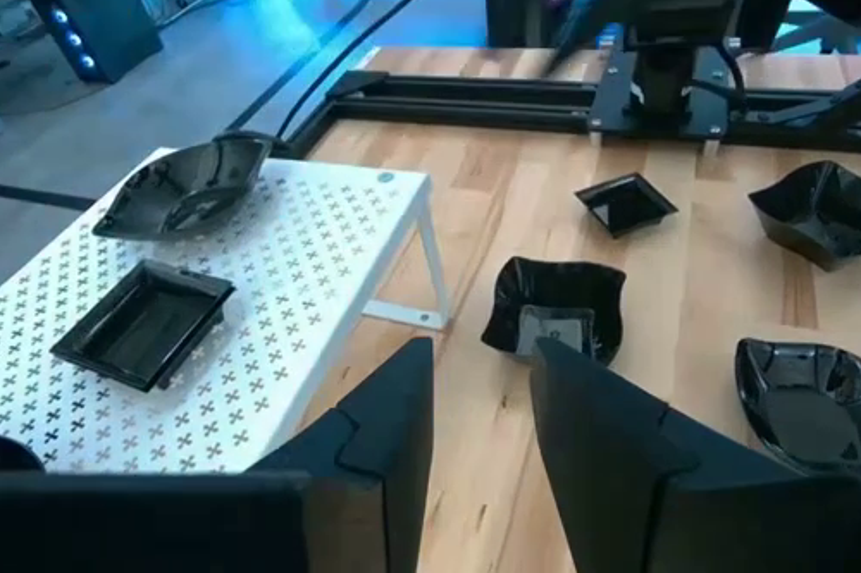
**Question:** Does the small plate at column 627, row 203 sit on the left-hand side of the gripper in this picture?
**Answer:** No.

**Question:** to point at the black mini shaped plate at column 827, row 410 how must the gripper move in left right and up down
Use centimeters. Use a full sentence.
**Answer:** To line the gripper up with the black mini shaped plate at column 827, row 410, it should move 21.3 cm to the right and 12.8 cm down.

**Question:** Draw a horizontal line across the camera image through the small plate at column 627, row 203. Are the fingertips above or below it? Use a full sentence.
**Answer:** In the camera image, the fingertips are below the small plate at column 627, row 203.

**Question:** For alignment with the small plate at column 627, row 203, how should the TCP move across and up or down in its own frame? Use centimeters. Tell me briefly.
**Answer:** Move 15.4 cm to the right and 5.5 cm down.

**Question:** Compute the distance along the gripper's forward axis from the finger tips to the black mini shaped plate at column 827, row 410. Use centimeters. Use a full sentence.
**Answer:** The gripper's remaining advance to be level with the black mini shaped plate at column 827, row 410 is 17.3 cm.

